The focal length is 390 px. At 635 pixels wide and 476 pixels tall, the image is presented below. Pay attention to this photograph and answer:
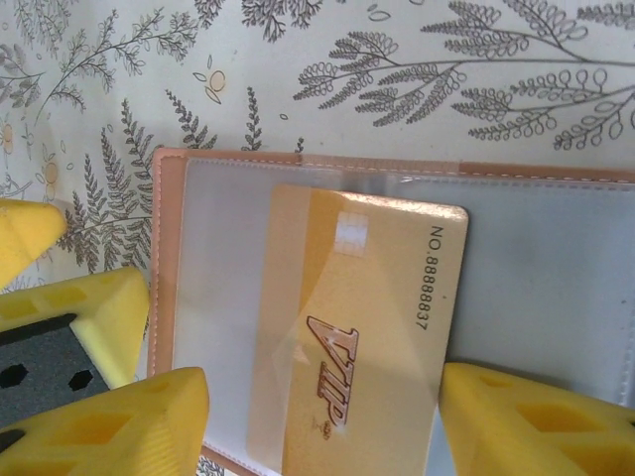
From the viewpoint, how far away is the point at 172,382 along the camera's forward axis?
0.268 feet

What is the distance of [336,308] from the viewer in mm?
106

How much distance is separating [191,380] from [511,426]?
63mm

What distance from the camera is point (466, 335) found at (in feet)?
0.30

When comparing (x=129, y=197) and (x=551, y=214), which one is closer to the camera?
(x=551, y=214)

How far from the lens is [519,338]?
0.09 metres

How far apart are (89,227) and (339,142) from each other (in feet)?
0.46

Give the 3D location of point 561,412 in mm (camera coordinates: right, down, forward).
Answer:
(44, 32, 71)

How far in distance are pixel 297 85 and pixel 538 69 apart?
66 mm

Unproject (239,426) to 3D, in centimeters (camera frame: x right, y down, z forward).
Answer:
(-2.7, 6.3, 12.8)

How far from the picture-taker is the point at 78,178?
18.8cm

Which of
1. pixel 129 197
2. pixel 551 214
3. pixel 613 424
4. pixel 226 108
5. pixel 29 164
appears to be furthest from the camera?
pixel 29 164

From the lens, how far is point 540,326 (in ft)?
0.28

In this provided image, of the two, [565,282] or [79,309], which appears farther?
[79,309]

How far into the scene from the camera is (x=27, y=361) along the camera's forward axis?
9.5 centimetres

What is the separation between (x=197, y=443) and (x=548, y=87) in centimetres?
11.2

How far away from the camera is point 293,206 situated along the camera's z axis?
11.3 cm

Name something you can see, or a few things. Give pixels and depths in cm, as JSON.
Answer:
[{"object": "gold rectangular VIP card", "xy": [367, 327], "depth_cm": 10.1}, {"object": "tan leather-like card holder", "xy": [207, 298], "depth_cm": 13.4}]
